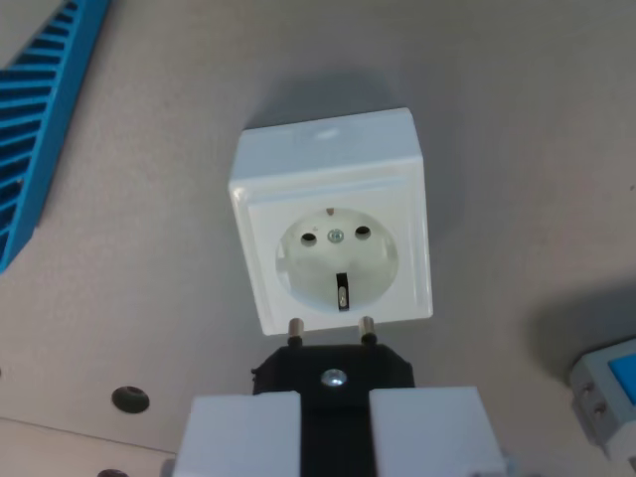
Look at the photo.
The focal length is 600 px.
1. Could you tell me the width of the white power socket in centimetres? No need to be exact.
About 6 cm.
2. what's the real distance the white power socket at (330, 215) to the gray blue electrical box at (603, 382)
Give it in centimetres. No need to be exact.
About 15 cm.
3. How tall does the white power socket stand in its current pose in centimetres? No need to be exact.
About 5 cm.
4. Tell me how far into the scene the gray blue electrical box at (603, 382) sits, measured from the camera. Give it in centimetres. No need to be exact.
About 26 cm.
